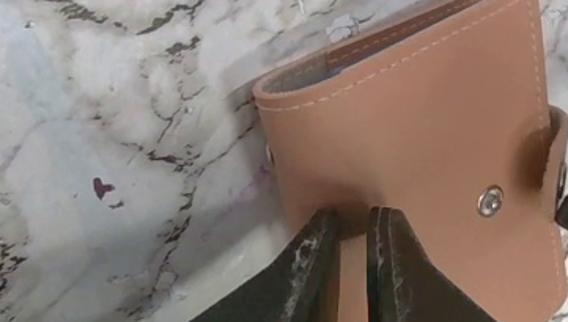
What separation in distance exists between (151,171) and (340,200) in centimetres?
4.0

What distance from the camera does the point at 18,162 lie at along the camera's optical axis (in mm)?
126

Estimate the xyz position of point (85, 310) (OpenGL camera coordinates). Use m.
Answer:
(-0.038, -0.029, -0.144)

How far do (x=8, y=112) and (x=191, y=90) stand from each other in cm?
3.3

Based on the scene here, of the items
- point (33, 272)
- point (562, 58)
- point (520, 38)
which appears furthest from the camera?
point (562, 58)

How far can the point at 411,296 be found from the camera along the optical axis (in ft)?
0.301

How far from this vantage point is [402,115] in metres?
0.147

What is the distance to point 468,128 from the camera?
157 mm

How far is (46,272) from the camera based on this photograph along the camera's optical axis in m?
0.136

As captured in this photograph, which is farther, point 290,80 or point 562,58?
point 562,58

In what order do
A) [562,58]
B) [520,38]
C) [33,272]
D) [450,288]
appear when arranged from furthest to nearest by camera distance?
[562,58], [520,38], [33,272], [450,288]

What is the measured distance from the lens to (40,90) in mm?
123

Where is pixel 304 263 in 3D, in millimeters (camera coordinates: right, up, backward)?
(4, -16, -109)

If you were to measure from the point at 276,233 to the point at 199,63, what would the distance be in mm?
47

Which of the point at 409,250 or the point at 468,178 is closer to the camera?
the point at 409,250

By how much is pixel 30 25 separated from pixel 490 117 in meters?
0.100

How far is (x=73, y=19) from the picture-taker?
122mm

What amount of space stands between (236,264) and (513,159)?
0.073 meters

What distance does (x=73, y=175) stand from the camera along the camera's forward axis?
13.2cm

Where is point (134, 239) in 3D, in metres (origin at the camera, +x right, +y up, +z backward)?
(-0.029, -0.016, -0.144)

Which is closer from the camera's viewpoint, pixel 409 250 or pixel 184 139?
pixel 409 250

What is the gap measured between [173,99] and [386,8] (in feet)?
0.182

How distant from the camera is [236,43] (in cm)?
14.1
